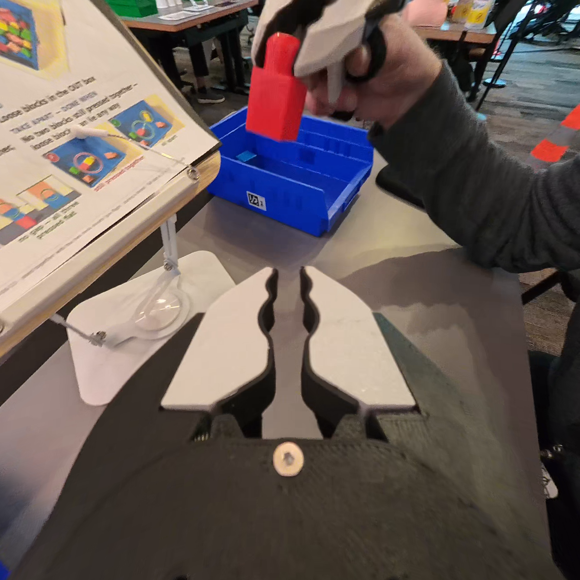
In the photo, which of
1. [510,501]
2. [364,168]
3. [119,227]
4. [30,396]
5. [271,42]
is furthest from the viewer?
[364,168]

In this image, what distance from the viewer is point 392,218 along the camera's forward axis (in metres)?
0.47

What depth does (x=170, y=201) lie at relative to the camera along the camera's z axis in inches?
8.91

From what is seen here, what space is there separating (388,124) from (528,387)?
1.175 feet

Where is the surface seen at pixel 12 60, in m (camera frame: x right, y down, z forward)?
(-0.208, -0.172, 0.182)

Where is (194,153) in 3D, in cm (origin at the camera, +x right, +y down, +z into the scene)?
(-10.0, -14.3, 25.6)

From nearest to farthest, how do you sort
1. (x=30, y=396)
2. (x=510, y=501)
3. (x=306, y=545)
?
1. (x=306, y=545)
2. (x=510, y=501)
3. (x=30, y=396)

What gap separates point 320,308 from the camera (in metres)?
0.10

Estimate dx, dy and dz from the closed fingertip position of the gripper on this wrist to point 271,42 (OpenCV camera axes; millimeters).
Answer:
(-12, -152, 17)

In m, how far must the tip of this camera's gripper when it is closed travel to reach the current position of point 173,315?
0.26

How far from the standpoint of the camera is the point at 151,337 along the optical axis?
326 mm

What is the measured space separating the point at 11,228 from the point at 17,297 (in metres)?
0.05

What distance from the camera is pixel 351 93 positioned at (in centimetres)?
23.8

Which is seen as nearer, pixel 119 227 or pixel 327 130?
pixel 119 227

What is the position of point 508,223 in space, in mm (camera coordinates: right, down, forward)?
(292, -88, 325)

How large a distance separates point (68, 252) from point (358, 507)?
8.98 inches

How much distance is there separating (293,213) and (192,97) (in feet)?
10.52

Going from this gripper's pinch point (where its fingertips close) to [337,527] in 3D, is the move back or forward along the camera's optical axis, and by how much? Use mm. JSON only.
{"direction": "back", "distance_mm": 102}

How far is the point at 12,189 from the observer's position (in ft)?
0.57

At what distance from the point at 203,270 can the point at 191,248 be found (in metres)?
0.06

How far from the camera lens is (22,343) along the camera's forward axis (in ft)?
1.08

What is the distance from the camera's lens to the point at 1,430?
0.27 metres

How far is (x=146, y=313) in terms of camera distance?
0.34 m

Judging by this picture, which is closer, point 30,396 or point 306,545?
point 306,545

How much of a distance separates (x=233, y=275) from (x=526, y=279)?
5.187ft

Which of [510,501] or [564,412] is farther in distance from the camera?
[564,412]

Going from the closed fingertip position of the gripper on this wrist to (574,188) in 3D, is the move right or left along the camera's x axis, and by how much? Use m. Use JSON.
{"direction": "right", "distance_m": 0.321}
